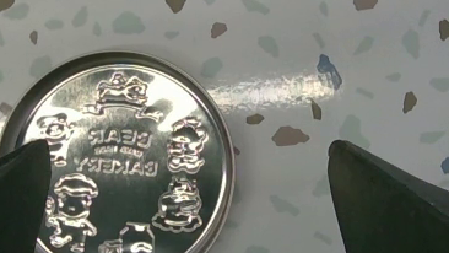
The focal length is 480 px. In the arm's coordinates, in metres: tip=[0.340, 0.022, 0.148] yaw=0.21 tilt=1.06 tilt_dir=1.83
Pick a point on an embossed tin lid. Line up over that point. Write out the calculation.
Embossed tin lid: at (135, 135)
Where the gripper would land: (209, 166)
Offset right in the picture ≈ -0.043 m
Offset up in the picture ≈ 0.018 m
Picture right, in the arm's axes = (cos(yaw), sin(yaw)) = (cos(0.21), sin(0.21)) = (0.978, 0.208)
Picture up, in the arm's axes = (-sin(yaw), cos(yaw)) = (-0.208, 0.978)
Move = offset right · picture right + offset up · picture up = -0.043 · (0.978, 0.208) + 0.018 · (-0.208, 0.978) = (-0.046, 0.009) m
Goal = tip + move = (0.340, 0.022) + (-0.046, 0.009) = (0.294, 0.031) m
Length of the move = √((-0.046)² + 0.009²) = 0.047 m
Lined up to begin with (within 0.02 m)? 0.047 ≥ 0.02, so no
